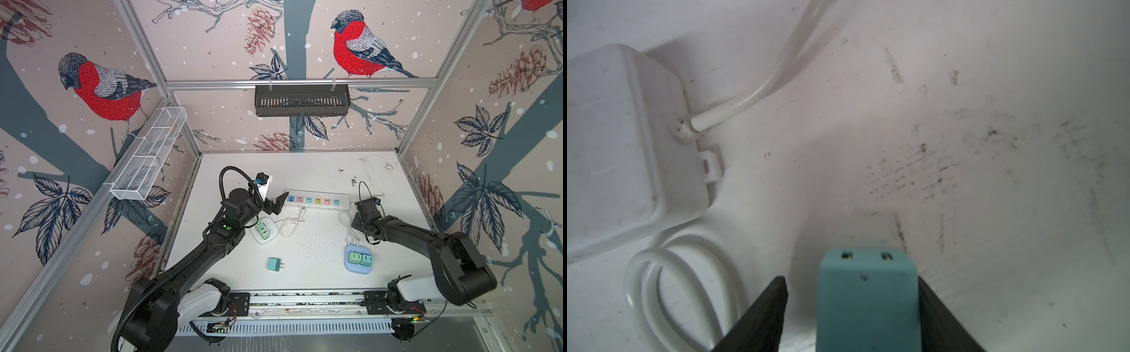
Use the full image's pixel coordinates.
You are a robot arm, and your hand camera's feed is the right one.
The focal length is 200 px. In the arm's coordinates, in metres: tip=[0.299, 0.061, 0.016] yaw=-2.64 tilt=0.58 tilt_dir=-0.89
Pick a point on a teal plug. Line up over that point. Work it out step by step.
Teal plug: pixel (866, 301)
Going straight down, the gripper lands at: (845, 286)
Gap right in the picture ~ 0.010 m
Gap up in the picture ~ 0.003 m
Picture right, in the arm's axes = (cos(yaw), sin(yaw)) = (cos(-2.64), sin(-2.64)) = (-0.877, -0.481)
Picture up, in the arm's axes = (-sin(yaw), cos(yaw)) = (0.481, -0.877)
Move = gap right * picture right + gap up * picture up = 0.010 * (-0.877, -0.481) + 0.003 * (0.481, -0.877) = (-0.007, -0.007) m
New position = tip + move = (0.299, 0.061) + (-0.007, -0.007) = (0.292, 0.054) m
Length of the move = sqrt((-0.007)**2 + (-0.007)**2) = 0.010 m
Already lined up (within 0.02 m)? 0.010 < 0.02, so yes
